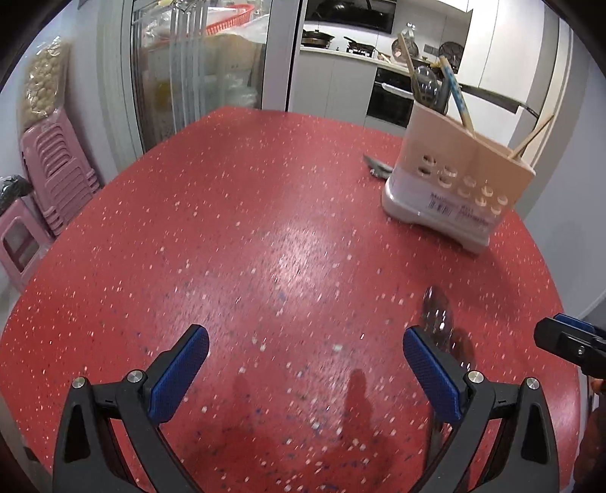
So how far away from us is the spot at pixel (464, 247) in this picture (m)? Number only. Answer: 0.244
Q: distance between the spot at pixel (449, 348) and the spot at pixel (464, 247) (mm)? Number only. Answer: 146
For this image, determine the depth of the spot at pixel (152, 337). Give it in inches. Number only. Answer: 5.5
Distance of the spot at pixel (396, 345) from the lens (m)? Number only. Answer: 0.161
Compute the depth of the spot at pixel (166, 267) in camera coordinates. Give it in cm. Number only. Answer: 18.0
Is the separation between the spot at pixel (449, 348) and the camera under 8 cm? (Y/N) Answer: N
